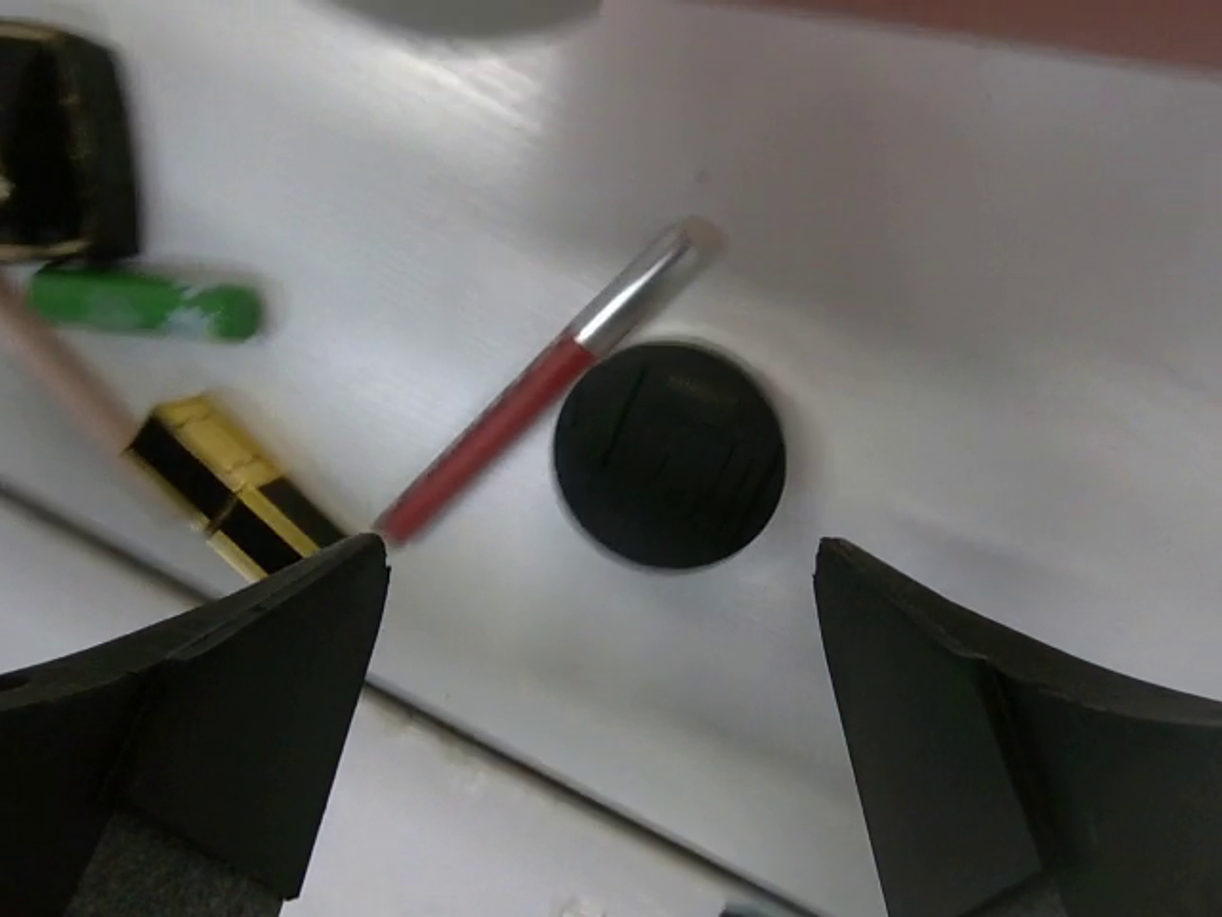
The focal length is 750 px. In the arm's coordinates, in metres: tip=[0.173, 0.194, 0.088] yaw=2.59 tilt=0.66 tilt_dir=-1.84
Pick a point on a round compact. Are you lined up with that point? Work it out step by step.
Round compact: at (669, 449)
Where the gripper would land if lowered straight down: (646, 481)
Gap right in the image ~ 0.005 m
Gap up in the image ~ 0.009 m
Image right, in the arm's axes = (cos(yaw), sin(yaw)) = (cos(2.59), sin(2.59)) = (-0.852, 0.524)
Image up, in the arm's axes = (-sin(yaw), cos(yaw)) = (-0.524, -0.852)
Move = gap right * image right + gap up * image up = 0.005 * (-0.852, 0.524) + 0.009 * (-0.524, -0.852) = (-0.009, -0.005) m
Target = tip + move = (0.173, 0.194) + (-0.009, -0.005) = (0.164, 0.189) m
Length of the move = sqrt((-0.009)**2 + (-0.005)**2) = 0.010 m
Lined up (within 0.02 m)? 0.010 < 0.02, so yes
